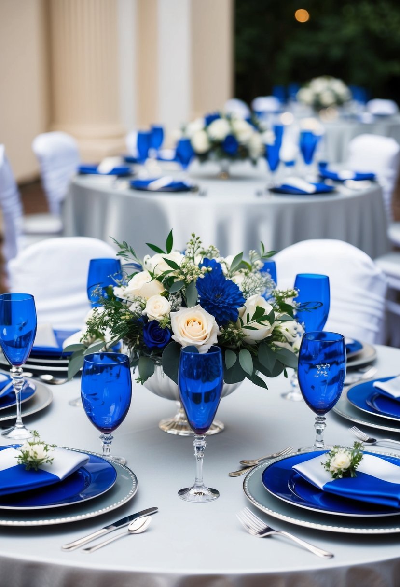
distance from camera to the dinner fork at pixel x=269, y=531? (in feet) About 5.4 feet.
In this picture, how far from the camera is the cobalt blue wine glass at pixel x=200, y=407? (in feet) About 5.5 feet.
how far away is the cobalt blue wine glass at pixel x=200, y=407 from the dinner fork at pixel x=269, y=531
(in feet) About 0.7 feet.
What's the straight distance from the point at x=293, y=433 over to the spoon at pixel x=131, y=530? (in feet) About 1.5 feet.
From this vantage point, how far off is the spoon at pixel x=131, y=530? (in feet) About 5.4 feet.
Find the distance between the point at x=293, y=433 and the camera. (in feet) About 6.7 feet.
Report the depth value at the dinner knife at pixel x=108, y=529. (in feet) About 5.4 feet.
